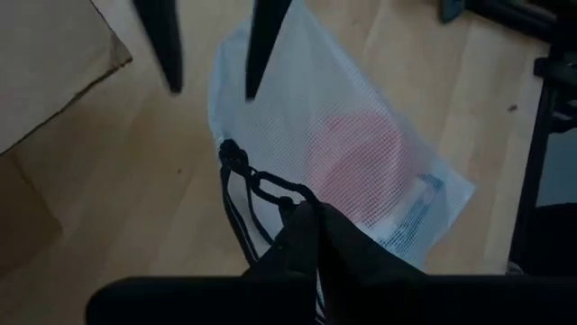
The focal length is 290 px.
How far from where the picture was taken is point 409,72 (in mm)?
376

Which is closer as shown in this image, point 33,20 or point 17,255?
point 33,20

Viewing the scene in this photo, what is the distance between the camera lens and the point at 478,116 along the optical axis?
37.6 centimetres

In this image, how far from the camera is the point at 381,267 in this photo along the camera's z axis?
2.39 inches

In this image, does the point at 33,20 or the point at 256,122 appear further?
the point at 256,122

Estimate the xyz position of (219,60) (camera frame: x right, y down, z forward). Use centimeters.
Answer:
(-8.5, -12.5, 34.7)

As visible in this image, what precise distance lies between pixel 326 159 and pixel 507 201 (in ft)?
0.771

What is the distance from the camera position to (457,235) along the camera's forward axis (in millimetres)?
343

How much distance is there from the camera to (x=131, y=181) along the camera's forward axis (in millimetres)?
312

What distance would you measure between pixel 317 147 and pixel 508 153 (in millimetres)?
252

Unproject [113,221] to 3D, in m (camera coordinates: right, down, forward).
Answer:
(-0.186, 0.059, 0.303)

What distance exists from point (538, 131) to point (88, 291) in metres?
0.564

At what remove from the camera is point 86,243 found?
296 millimetres

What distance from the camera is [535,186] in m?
0.365

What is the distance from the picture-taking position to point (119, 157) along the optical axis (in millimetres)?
316

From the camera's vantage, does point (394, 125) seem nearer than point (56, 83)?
No

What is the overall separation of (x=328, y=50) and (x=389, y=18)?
0.345 ft
